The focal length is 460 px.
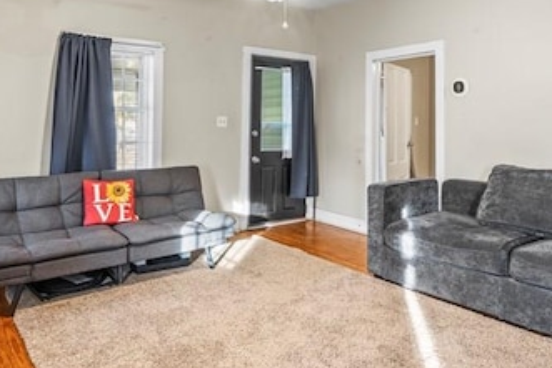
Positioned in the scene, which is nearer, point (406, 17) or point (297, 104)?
point (406, 17)

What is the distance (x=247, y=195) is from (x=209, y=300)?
2183 millimetres

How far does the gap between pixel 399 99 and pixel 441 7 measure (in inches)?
61.5

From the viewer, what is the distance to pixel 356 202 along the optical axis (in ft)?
17.8

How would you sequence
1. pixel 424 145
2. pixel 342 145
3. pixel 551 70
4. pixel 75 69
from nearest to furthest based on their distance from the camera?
pixel 551 70
pixel 75 69
pixel 342 145
pixel 424 145

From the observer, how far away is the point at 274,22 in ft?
17.6

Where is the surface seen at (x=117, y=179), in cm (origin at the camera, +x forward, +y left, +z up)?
(408, 135, 6)

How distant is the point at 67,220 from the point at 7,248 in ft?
2.34

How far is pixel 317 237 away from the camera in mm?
5051

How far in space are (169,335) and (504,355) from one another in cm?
185

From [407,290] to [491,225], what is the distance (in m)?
0.78

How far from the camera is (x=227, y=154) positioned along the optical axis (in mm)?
5185

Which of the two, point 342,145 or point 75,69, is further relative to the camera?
point 342,145

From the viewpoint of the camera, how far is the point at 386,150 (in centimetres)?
529

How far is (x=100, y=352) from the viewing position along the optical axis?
262 cm

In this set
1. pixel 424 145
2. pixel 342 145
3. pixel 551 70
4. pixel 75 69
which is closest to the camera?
pixel 551 70

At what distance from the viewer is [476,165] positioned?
4.09 metres

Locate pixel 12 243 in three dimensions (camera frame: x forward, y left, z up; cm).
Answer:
(327, 175, -38)

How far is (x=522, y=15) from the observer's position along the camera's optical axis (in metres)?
3.61

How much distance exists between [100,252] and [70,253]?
0.19 meters

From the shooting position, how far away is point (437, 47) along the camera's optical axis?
4287 mm

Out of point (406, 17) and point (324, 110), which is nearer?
point (406, 17)

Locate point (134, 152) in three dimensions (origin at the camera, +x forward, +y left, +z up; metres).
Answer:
(4.75, 1.42, 0.34)
